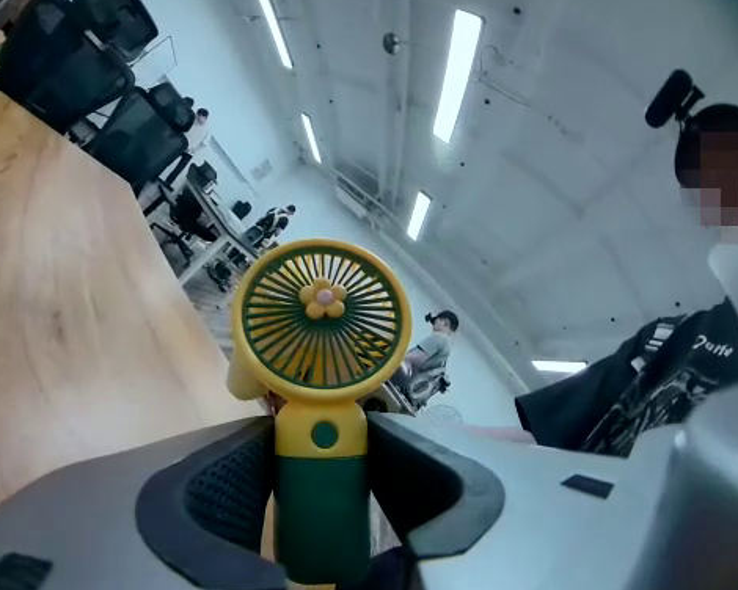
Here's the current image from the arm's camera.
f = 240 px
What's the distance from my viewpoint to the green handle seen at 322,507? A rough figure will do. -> 7cm.
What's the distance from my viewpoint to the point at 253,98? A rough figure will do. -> 358cm.
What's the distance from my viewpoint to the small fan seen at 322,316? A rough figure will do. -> 9cm.
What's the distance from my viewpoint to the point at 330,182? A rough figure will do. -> 555cm.
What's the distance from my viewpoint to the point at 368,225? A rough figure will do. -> 540cm.
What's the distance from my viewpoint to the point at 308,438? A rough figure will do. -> 8cm.
